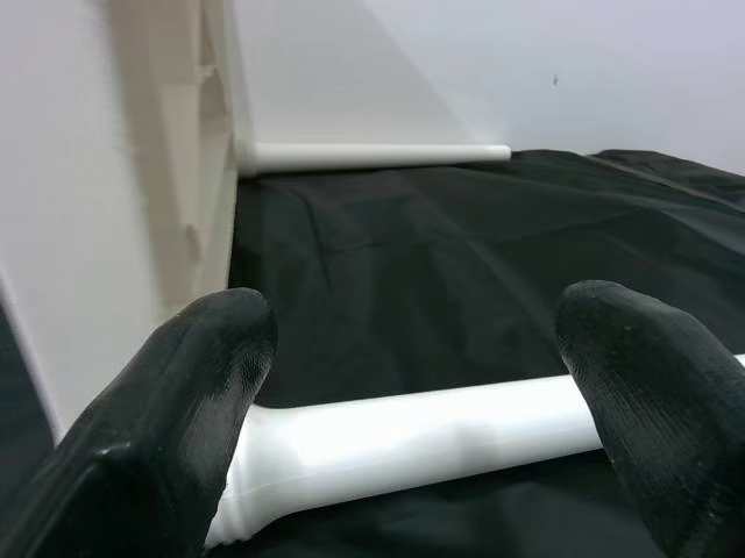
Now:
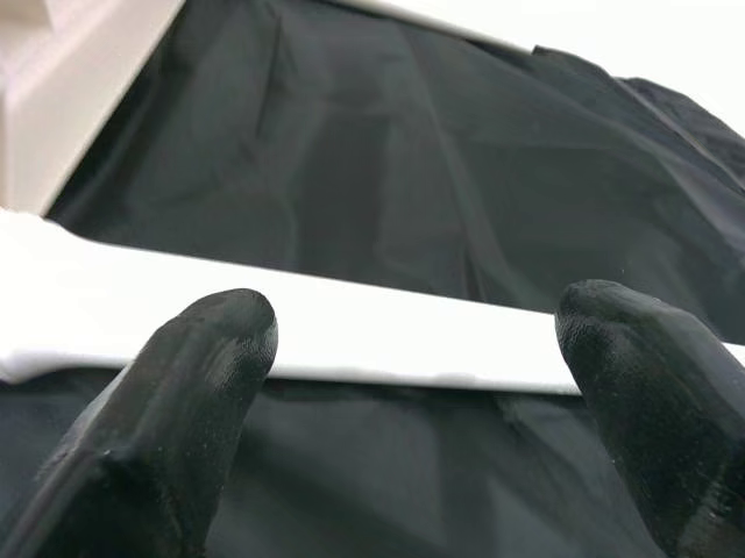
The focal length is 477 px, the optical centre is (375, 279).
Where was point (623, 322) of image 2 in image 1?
on the gripper
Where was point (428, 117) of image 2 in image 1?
[455, 236]
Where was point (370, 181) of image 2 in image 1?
[435, 302]
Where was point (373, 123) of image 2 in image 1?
[414, 255]
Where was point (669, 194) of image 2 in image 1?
[684, 236]
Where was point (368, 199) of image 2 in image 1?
[440, 316]
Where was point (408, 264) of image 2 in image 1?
[498, 359]
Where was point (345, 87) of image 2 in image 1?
[379, 233]
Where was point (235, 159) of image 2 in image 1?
[322, 316]
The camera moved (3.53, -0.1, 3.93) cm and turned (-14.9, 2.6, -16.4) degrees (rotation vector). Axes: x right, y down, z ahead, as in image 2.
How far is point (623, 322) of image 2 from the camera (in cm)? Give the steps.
In image 1: it moves with the camera, so can't triangulate
Depth ≈ 7.8 cm
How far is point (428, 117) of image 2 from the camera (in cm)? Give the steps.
In image 1: (455, 236)
Lens distortion: small
Without the rotation = (455, 236) rotated by (14.9, -2.6, 16.4) degrees = (464, 131)
Shift in x = 464 - 428 = 36 px
Pixels from centre = 464 - 375 = 89 px
Depth = (focal length * move right - pixels from centre * move ahead) / shift = (477 * 3.53 - 89 * 3.93) / 36 = (1683.81 - 349.77) / 36 = 1334.04 / 36 = 37.1 cm
